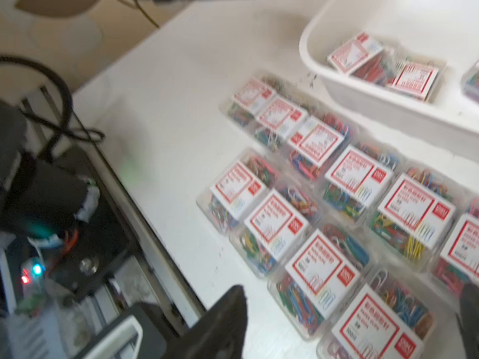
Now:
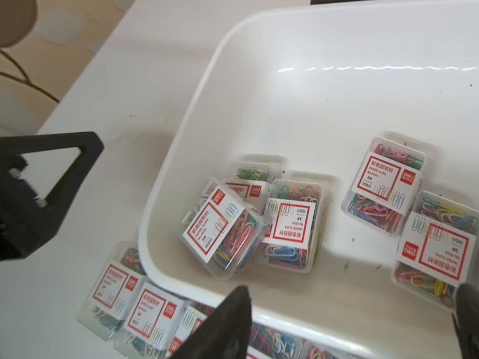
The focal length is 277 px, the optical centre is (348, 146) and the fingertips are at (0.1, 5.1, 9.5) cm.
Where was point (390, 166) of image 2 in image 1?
out of view
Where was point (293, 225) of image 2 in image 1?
[415, 79]
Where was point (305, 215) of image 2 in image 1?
[427, 75]
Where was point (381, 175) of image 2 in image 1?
out of view
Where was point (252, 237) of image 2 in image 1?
[380, 76]
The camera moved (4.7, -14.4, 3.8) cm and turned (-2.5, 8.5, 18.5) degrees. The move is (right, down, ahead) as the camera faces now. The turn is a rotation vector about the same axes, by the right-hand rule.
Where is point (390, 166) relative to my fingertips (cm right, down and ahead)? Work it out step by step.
Same point in image 1: out of view, so can't triangulate
Depth by eye ≈ 22.5 cm
Right of the camera = (x - centre x) × depth / focal length = (390 - 348) × 22.5 / 277 = 3.4 cm
Down from the camera = (y - centre y) × depth / focal length = (166 - 146) × 22.5 / 277 = 1.6 cm
From the fingertips = (right, down, depth) - fingertips = (3.4, 1.6, 22.5) - (0.1, 5.1, 9.5) = (3.3, -3.5, 13.0) cm
Between the fingers? no
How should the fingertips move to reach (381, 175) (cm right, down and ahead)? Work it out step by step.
Same point in image 1: out of view, so can't triangulate
Depth by eye ≈ 22.5 cm
Right of the camera ≈ 2.6 cm
Down from the camera ≈ 2.2 cm
From the fingertips = (right, down, depth) - fingertips = (2.6, 2.2, 22.5) - (0.1, 5.1, 9.5) = (2.5, -2.9, 13.0) cm
Between the fingers? no
